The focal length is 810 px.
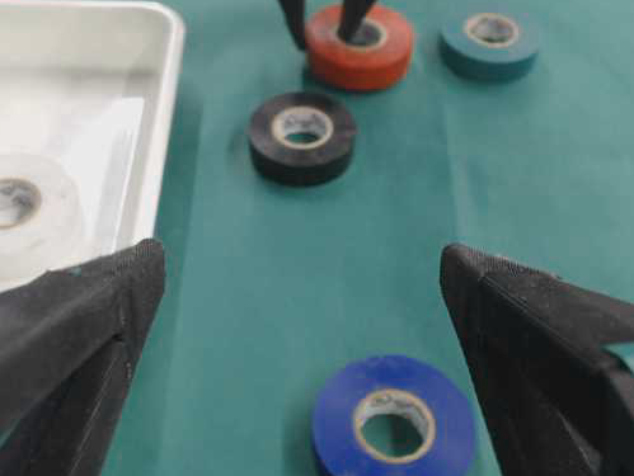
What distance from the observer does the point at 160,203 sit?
0.475 metres

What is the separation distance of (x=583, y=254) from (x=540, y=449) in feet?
1.173

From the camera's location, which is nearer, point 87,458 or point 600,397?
point 600,397

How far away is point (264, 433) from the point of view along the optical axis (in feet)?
1.266

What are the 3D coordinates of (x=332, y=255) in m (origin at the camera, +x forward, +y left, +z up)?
(0.456, -0.009, -0.010)

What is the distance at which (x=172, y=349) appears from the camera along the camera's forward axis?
412 mm

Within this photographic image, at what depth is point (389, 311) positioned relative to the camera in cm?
43.4

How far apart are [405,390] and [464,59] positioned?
263mm

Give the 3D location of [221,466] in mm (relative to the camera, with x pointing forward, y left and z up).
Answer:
(374, 44, -106)

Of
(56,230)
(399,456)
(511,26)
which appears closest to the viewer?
(399,456)

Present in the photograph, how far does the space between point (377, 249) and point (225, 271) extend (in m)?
0.087

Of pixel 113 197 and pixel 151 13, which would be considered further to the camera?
pixel 151 13

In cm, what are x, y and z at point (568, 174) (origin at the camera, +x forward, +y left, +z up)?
(50.6, -15.6, 4.0)

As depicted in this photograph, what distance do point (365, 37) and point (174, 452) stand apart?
31.0cm

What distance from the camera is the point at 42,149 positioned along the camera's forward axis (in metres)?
0.496

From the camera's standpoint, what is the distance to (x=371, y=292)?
44.2 centimetres

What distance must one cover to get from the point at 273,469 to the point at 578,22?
16.41 inches

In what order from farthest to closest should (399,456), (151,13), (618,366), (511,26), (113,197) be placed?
(511,26)
(151,13)
(113,197)
(399,456)
(618,366)

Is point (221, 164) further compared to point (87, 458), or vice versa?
point (221, 164)

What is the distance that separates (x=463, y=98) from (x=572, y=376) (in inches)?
18.13

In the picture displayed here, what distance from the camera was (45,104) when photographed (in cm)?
52.1

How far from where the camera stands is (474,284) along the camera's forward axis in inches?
5.69

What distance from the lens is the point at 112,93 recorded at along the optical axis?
0.532m
